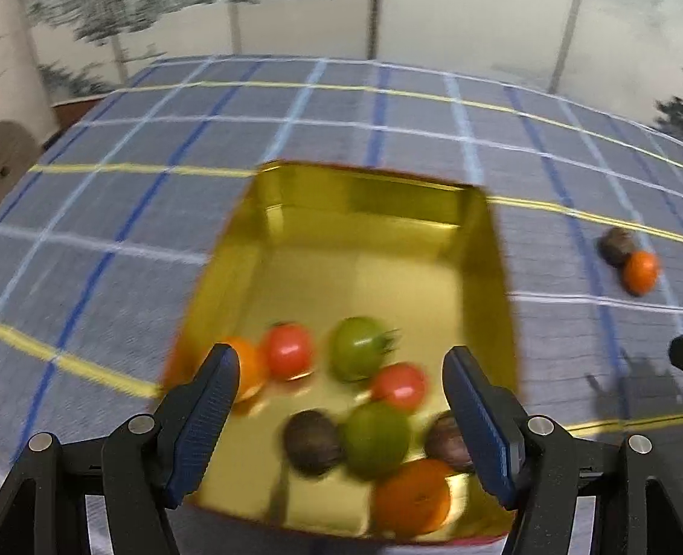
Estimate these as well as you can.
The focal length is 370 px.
[request] Give the pixel coordinates of a tin.
[reply] (368,241)
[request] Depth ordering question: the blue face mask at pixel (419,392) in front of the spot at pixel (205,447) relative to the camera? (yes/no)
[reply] The camera can't see the blue face mask from here.
[request] So is the spot at pixel (310,232) further from the camera than 36 cm, would you say? (yes/no)
[reply] No
